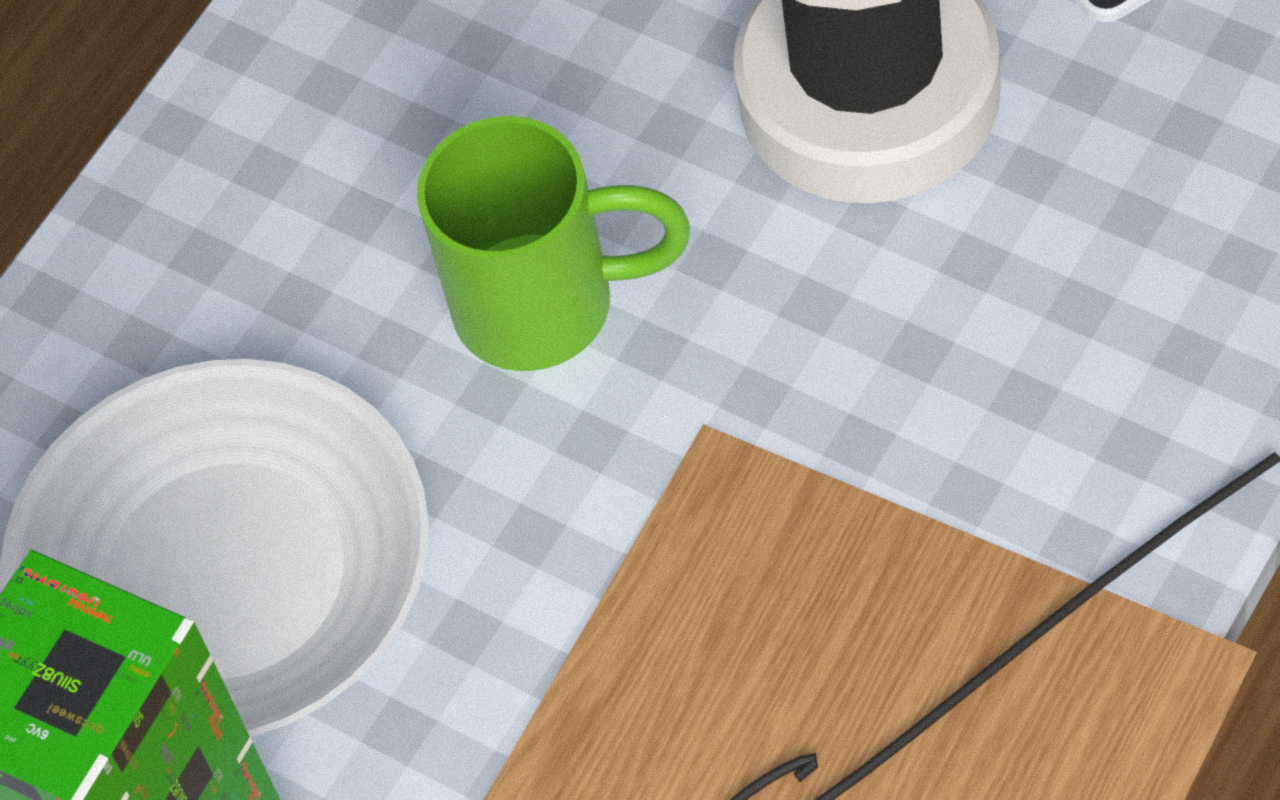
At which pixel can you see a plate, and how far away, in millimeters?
(241, 522), 1408 millimeters

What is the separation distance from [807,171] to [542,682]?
0.239m

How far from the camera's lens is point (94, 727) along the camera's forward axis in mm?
1157

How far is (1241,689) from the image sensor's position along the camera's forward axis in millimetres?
2013

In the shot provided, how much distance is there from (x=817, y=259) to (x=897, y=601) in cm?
15.9

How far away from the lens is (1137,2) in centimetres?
148.4

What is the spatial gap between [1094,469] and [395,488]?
0.271m

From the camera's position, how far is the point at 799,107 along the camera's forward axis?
144.0cm

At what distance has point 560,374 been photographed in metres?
1.431

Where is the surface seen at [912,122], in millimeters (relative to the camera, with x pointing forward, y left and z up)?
(1431, -109, 111)

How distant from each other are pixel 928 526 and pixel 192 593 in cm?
28.7

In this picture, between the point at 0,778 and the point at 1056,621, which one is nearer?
the point at 0,778

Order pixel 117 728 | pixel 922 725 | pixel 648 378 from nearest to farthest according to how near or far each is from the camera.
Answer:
pixel 117 728 < pixel 922 725 < pixel 648 378

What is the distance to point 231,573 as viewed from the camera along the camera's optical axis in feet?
4.583

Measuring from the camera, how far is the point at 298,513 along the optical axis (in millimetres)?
1407

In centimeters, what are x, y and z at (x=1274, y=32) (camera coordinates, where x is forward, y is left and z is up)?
(147.6, -26.1, 15.1)

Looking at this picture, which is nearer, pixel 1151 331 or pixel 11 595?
pixel 11 595

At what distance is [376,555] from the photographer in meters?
1.386
